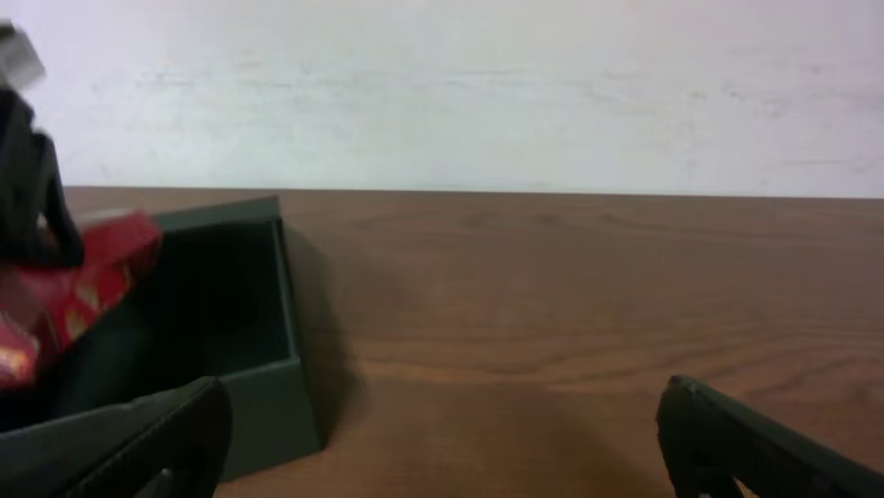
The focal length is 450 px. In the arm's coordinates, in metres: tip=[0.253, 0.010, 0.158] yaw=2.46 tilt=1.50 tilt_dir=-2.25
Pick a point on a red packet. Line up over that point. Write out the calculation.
Red packet: pixel (57, 299)
Going straight down, the gripper lands: below the picture
Error right in the picture ≈ -0.200 m
Error up in the picture ≈ 0.121 m
Picture right, in the arm's axes = (cos(yaw), sin(yaw)) = (cos(2.46), sin(2.46)) = (-0.777, 0.630)
Picture up, in the arm's axes = (-sin(yaw), cos(yaw)) = (-0.630, -0.777)
Move = error right × picture right + error up × picture up = -0.200 × (-0.777, 0.630) + 0.121 × (-0.630, -0.777) = (0.079, -0.220) m
Target = tip + move = (0.253, 0.010) + (0.079, -0.220) = (0.332, -0.210) m
Distance to move = √(0.079² + (-0.220)²) = 0.234 m
Lined up before moving (within 0.02 m)? 0.234 ≥ 0.02, so no
